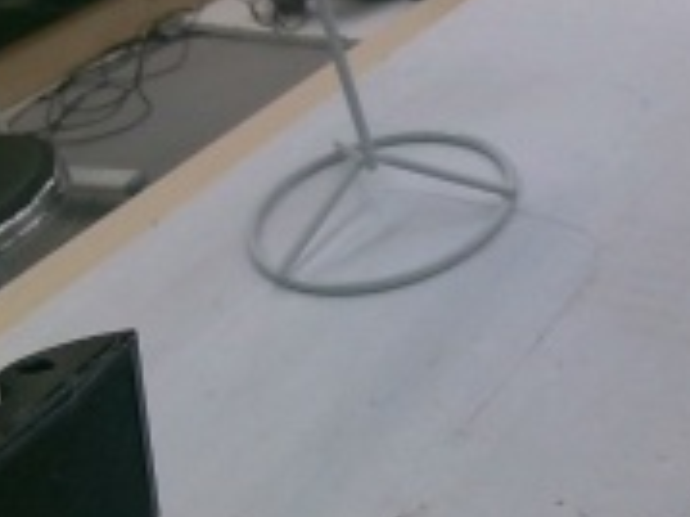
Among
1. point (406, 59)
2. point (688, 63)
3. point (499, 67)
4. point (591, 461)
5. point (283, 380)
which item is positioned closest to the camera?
point (591, 461)

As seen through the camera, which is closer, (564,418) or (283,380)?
(564,418)

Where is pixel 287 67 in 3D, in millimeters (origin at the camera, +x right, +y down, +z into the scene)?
(-148, -527, 2425)

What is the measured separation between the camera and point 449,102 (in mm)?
501

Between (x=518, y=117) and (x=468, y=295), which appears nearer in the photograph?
(x=468, y=295)

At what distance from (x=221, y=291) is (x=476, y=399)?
0.151m

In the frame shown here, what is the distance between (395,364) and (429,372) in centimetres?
1.6

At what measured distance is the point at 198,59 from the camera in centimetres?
264.7

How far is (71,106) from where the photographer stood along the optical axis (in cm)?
259.2

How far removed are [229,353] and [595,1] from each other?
0.366 meters

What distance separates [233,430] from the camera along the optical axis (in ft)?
1.064

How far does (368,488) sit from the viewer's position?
0.283 metres

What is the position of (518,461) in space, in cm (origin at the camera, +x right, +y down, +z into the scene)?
(5.9, 6.8, 27.3)

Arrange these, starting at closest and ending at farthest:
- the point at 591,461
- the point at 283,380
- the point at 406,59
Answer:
the point at 591,461 < the point at 283,380 < the point at 406,59

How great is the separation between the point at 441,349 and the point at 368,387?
33mm

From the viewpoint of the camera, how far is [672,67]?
465mm

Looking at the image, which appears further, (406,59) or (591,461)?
(406,59)

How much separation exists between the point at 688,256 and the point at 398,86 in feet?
0.826

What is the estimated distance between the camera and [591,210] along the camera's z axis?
37.5 centimetres

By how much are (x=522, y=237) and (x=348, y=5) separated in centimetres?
226.7

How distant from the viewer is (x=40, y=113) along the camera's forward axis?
2599 mm

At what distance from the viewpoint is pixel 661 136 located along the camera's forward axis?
0.410m

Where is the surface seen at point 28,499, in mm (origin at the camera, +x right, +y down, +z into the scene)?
(-25, 19, 68)
